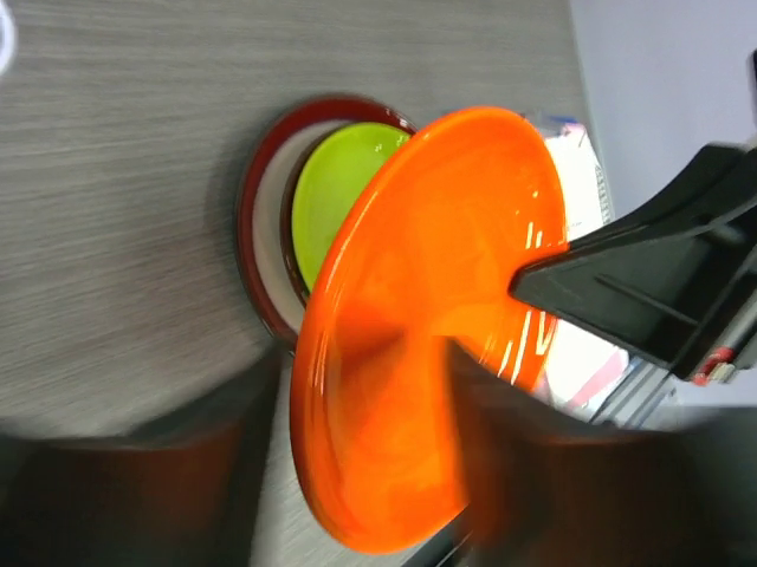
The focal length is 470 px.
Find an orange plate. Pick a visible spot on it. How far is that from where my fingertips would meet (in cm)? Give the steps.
Where the fingertips would meet: pixel (369, 343), depth ≈ 14.9 cm
Orange plate: pixel (414, 319), depth ≈ 16.6 cm
Forward = object depth - fingertip depth = 16.6 - 14.9 = 1.7 cm
Right of the fingertips ≈ 1.6 cm
Down from the fingertips ≈ -0.6 cm
Distance = √(forward² + right² + down²) = √(1.7² + 1.6² + (-0.6)²) = 2.4 cm
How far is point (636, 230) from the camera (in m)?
0.200
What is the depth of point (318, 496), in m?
0.117
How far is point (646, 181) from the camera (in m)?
0.634
